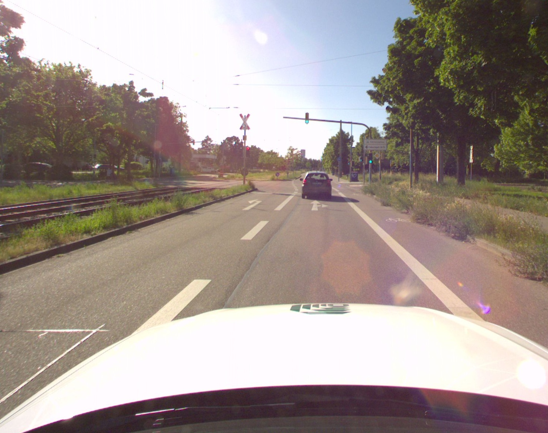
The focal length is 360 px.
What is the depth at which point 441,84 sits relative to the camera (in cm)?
1220

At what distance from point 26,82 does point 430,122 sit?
20461 millimetres

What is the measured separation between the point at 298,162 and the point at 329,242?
6356cm

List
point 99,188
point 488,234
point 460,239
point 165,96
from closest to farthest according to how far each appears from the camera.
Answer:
point 488,234 → point 460,239 → point 99,188 → point 165,96

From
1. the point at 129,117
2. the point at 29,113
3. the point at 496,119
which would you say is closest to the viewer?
the point at 496,119

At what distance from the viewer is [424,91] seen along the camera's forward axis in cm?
2151

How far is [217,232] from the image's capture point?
9229 millimetres

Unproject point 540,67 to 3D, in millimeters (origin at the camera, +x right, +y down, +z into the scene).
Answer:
(7244, -3940, 8540)

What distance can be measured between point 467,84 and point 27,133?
49939mm

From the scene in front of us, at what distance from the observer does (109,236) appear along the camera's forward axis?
8876 millimetres

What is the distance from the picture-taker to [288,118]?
91.3ft

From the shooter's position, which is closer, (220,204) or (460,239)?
(460,239)

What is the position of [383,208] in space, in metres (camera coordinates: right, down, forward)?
(4.52, -0.29, 14.25)

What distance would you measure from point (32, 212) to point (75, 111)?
34010 millimetres

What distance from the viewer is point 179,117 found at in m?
72.9

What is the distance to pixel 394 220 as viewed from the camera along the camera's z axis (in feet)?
35.6

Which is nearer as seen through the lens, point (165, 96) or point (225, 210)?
point (225, 210)

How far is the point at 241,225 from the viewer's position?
33.7 ft

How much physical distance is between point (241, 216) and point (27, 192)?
13.6m

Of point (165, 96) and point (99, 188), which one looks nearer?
point (99, 188)

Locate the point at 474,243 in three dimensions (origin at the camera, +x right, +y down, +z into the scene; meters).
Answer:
(4.15, 0.56, 7.08)

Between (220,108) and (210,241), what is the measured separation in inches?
722

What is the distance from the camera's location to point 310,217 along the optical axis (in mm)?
12002
